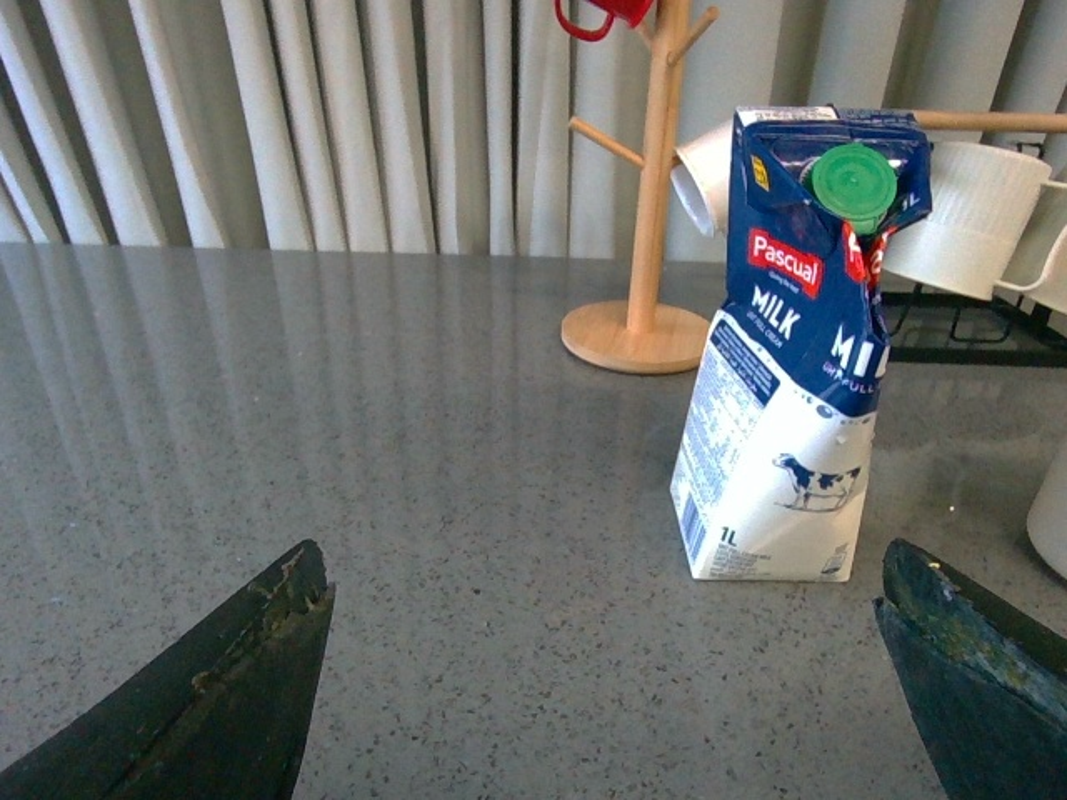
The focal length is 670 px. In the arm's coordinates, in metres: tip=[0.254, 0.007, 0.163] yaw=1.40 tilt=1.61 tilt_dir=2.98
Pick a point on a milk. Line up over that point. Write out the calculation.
Milk: at (792, 369)
Going straight down, the gripper lands: below the image
Error right in the image ≈ 0.091 m
Error up in the image ≈ 0.154 m
Image right, in the arm's axes = (cos(yaw), sin(yaw)) = (cos(1.40), sin(1.40)) = (0.170, 0.985)
Image up, in the arm's axes = (-sin(yaw), cos(yaw)) = (-0.985, 0.170)
Move = error right × image right + error up × image up = 0.091 × (0.170, 0.985) + 0.154 × (-0.985, 0.170) = (-0.136, 0.116) m
Goal = tip + move = (0.254, 0.007) + (-0.136, 0.116) = (0.118, 0.123) m
Length of the move = √((-0.136)² + 0.116²) = 0.179 m
Lined up already (within 0.02 m)? 0.179 ≥ 0.02, so no
